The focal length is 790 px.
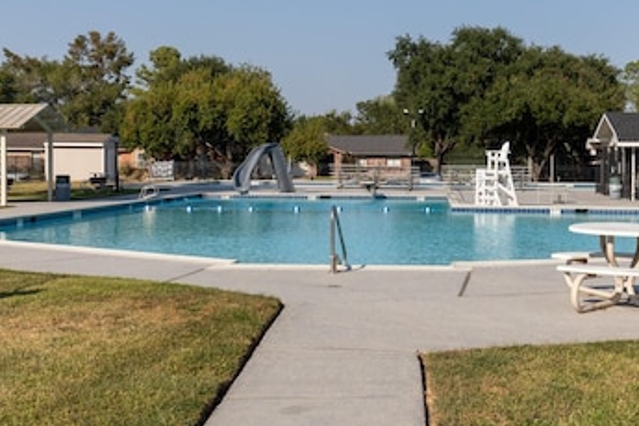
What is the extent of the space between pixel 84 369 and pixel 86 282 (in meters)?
4.20

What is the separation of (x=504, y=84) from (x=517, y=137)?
18.3ft

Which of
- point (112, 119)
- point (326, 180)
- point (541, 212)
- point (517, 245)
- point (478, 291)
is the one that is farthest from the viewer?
point (112, 119)

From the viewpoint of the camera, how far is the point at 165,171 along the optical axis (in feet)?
144

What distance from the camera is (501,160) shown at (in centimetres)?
2682

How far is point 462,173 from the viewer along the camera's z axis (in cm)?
3751

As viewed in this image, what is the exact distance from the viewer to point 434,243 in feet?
59.9

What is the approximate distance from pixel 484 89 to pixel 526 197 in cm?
2307

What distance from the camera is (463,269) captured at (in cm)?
1072

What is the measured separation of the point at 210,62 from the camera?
75321 mm

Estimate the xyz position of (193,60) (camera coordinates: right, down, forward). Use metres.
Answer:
(-11.71, -14.42, 75.62)

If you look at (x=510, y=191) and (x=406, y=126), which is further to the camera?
(x=406, y=126)

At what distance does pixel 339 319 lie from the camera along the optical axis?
7.54 metres

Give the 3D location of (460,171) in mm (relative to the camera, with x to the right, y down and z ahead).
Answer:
(7203, -2130, 40005)

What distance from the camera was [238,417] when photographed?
4729 millimetres

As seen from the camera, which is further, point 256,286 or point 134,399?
point 256,286

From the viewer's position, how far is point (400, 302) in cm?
836

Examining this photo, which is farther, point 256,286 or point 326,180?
point 326,180

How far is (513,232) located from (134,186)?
24.1 m

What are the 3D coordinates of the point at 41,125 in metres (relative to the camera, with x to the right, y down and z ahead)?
(-8.91, -2.89, 26.74)

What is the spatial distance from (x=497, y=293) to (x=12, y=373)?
16.9 feet

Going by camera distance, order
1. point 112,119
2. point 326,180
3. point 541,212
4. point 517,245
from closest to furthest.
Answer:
point 517,245 → point 541,212 → point 326,180 → point 112,119

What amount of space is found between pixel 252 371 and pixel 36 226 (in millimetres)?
17448
